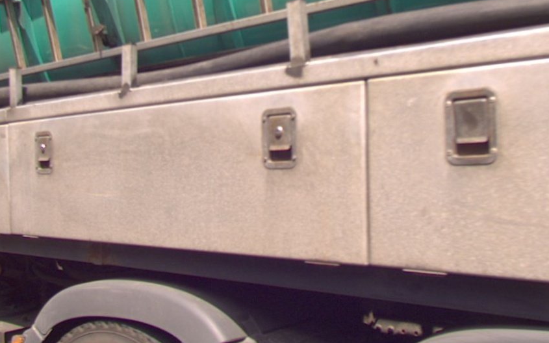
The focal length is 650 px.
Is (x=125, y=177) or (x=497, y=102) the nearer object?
(x=497, y=102)

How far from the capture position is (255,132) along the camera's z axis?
58.3 inches

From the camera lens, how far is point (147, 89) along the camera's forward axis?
1.68 m

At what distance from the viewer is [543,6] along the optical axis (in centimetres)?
106

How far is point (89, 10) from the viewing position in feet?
8.31

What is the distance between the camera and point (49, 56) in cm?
285

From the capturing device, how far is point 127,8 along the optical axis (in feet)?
8.17

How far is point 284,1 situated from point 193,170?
0.65m

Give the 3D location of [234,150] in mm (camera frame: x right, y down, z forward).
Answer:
(-92, -46, 1461)

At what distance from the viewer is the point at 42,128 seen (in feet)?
6.54

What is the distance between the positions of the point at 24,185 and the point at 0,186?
184 millimetres

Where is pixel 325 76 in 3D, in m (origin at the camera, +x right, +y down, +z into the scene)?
(0.14, -0.24, 1.72)

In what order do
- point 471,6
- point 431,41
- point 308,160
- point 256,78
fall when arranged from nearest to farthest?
point 471,6, point 431,41, point 308,160, point 256,78

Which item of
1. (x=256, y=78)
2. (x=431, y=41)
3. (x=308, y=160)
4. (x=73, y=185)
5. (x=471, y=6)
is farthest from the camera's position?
(x=73, y=185)

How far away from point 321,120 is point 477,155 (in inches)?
23.9

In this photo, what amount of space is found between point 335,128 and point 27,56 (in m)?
1.85

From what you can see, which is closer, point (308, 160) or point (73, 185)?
point (308, 160)

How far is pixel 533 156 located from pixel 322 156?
0.61 meters

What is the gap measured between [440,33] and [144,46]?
4.85ft

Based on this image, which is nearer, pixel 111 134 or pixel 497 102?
pixel 497 102

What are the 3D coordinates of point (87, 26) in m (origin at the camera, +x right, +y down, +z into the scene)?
(-0.74, -0.55, 2.54)

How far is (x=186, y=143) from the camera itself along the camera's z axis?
62.2 inches

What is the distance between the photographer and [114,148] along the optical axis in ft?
6.13
